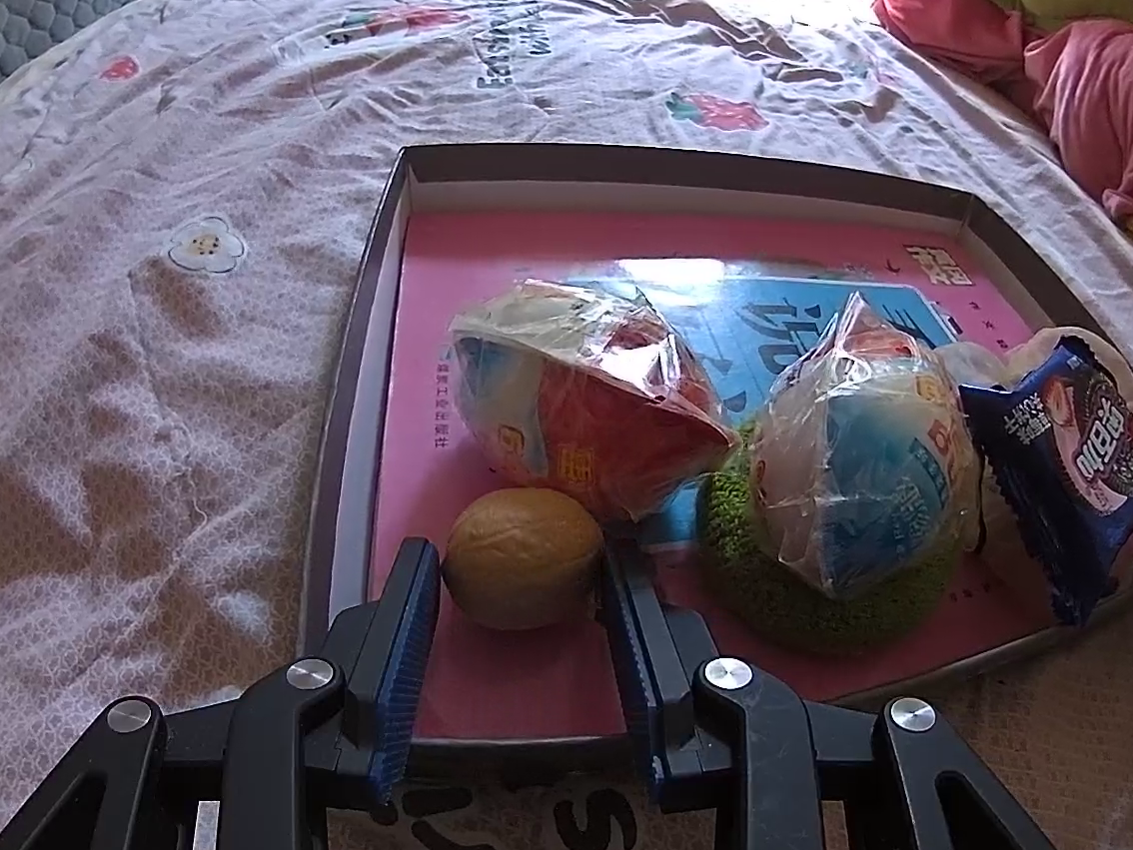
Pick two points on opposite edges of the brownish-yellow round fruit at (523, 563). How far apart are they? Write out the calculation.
Real span ≈ 3.0 cm
Endpoints: (523, 487), (523, 630)
Span in pixels = 630 - 487 = 143 px
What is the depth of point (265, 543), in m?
0.144
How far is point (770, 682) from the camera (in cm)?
7.4
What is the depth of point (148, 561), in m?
0.142
